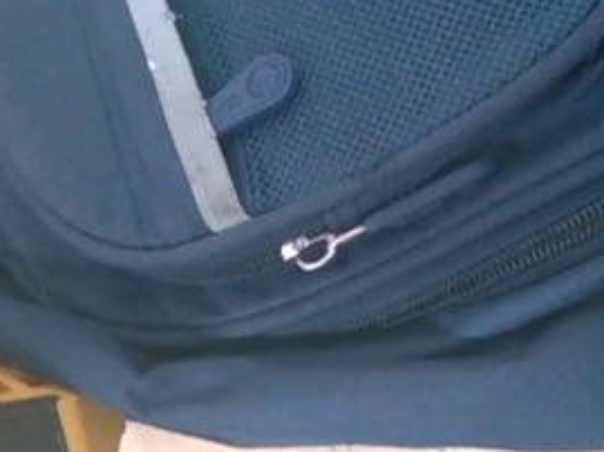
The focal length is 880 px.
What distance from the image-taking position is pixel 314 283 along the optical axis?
178 millimetres

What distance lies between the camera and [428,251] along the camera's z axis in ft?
0.554

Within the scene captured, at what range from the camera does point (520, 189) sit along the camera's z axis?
16.2cm

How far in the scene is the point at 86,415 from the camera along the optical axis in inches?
7.84

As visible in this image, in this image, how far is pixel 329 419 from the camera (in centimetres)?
18.4

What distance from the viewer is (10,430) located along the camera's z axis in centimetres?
18.3
